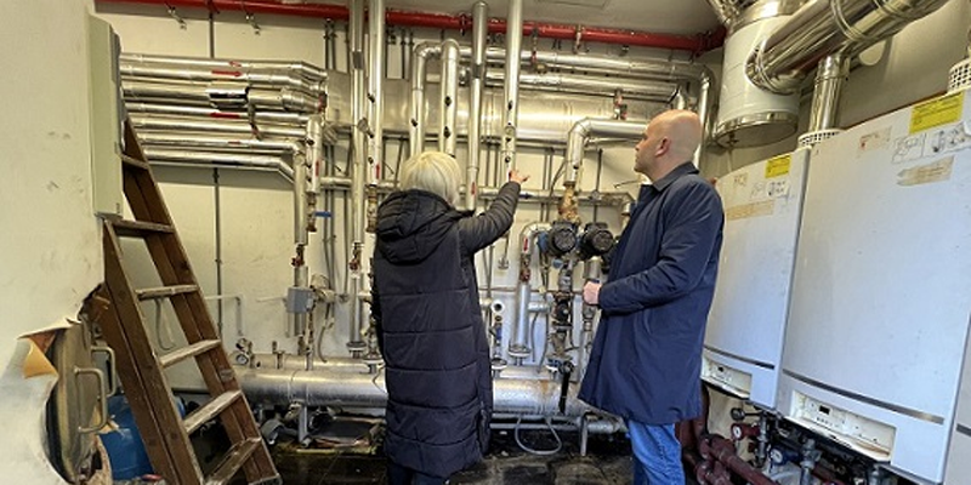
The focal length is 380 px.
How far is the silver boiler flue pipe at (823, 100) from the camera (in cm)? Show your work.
Edges: (839, 52), (813, 145)
Real span ~ 38.3 cm
Span in the image = sqrt((839 - 813)**2 + (145 - 52)**2) = 97 px
Distance = focal length * real span / span in the image = 380 * 38.3 / 97 = 150.0 cm
